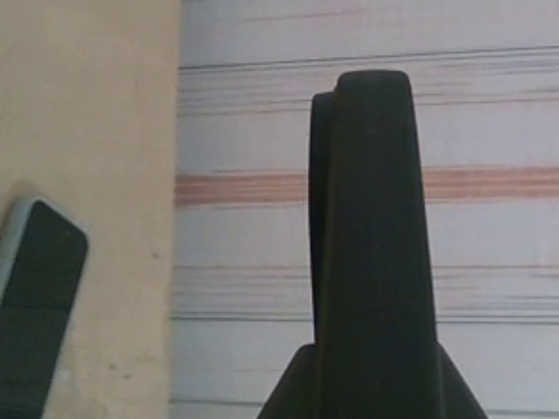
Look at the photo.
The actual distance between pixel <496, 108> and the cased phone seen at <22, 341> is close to 42.3cm.
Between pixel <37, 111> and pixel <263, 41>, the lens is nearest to pixel <37, 111>.
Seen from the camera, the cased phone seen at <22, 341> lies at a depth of 44.9cm.
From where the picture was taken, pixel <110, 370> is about 56.2cm away.
